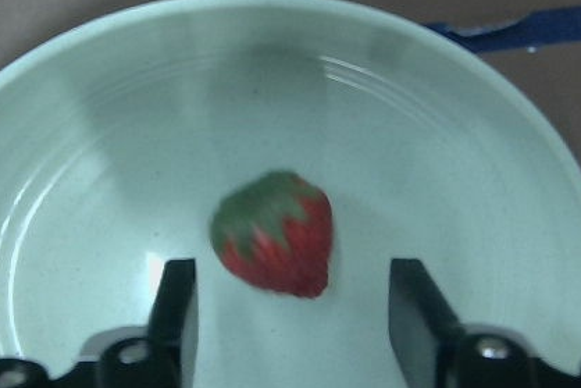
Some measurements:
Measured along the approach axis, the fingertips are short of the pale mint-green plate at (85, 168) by 1.7 cm.
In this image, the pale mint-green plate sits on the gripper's left.
